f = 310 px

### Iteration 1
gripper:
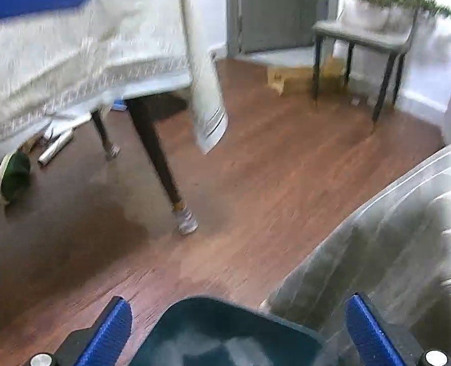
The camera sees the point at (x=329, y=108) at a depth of 144.5 centimeters.
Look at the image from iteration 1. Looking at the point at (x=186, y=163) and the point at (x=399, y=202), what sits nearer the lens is the point at (x=399, y=202).

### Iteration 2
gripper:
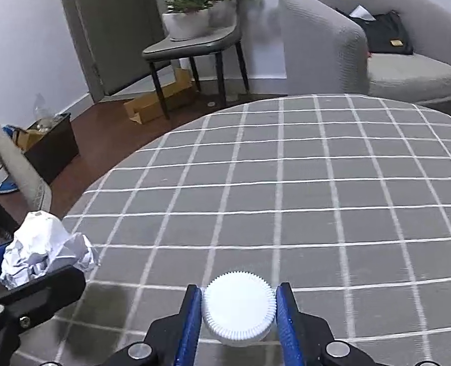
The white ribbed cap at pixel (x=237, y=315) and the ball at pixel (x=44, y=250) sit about 9.6 centimeters from each other.
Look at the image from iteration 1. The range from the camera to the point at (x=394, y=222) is 20.8 centimeters.
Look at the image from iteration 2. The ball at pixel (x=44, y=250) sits 12.9 centimeters from the camera.
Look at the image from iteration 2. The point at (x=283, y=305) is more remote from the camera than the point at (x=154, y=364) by 3.2 centimeters.
